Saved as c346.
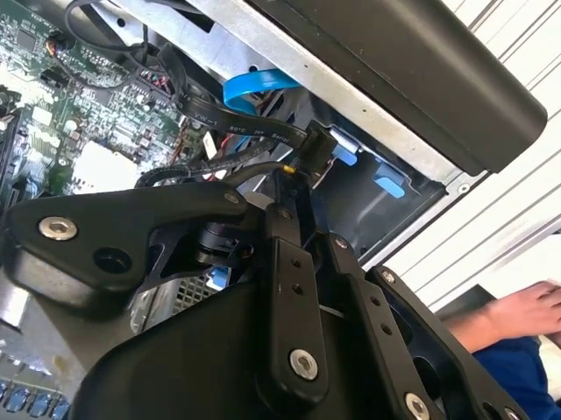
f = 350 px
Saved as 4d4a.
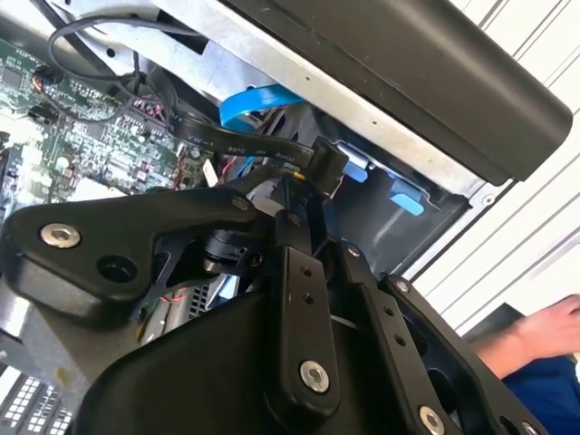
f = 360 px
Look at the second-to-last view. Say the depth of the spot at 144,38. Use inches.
The depth is 9.6 inches.
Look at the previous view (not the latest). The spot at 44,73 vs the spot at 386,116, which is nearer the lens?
Going with the spot at 386,116.
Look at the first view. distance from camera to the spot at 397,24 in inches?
Roughly 4.5 inches from the viewpoint.
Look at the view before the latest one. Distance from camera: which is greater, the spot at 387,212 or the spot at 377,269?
Probably the spot at 387,212.
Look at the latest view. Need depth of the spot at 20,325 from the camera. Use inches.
2.6 inches or so.
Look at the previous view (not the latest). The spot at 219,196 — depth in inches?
Estimated at 4.3 inches.
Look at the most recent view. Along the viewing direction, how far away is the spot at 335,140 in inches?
Around 5.6 inches.
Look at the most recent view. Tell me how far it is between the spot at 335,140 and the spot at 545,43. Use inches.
Around 9.3 inches, point to point.
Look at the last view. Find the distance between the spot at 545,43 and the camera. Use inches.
That's 10.5 inches.
